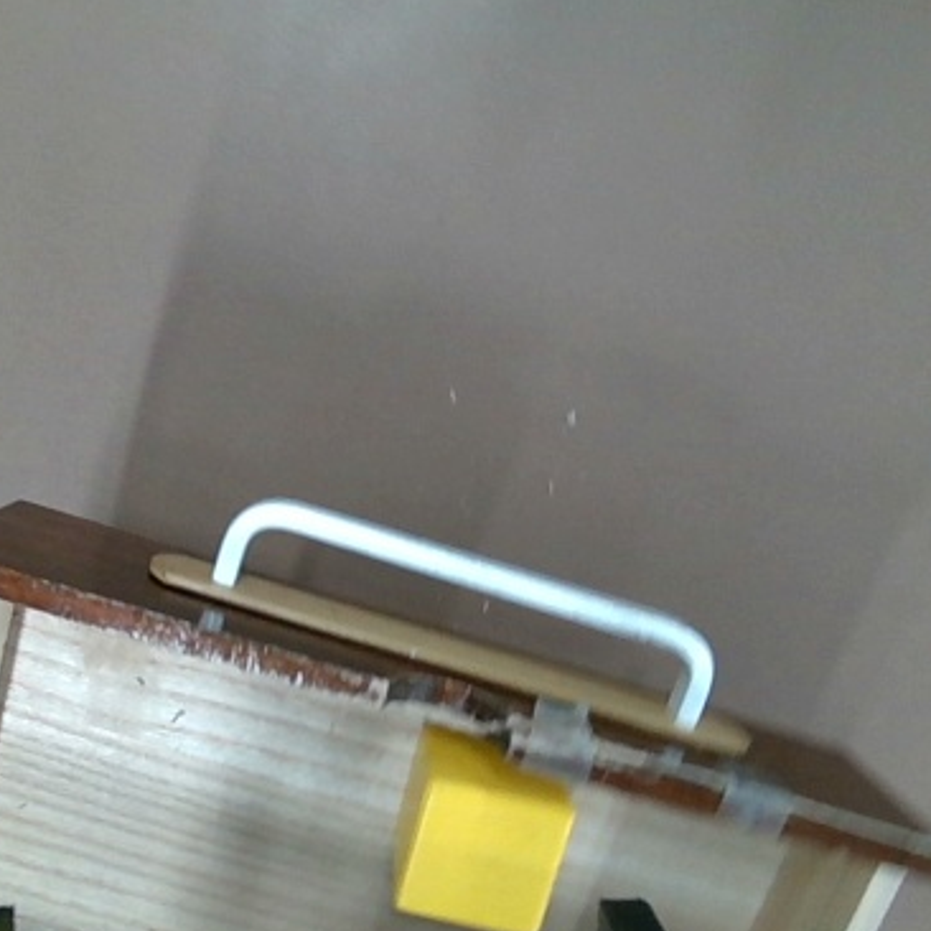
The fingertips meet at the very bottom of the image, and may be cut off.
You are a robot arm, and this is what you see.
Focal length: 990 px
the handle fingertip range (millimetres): 163
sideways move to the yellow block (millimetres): right: 47
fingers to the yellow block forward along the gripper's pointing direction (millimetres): 147
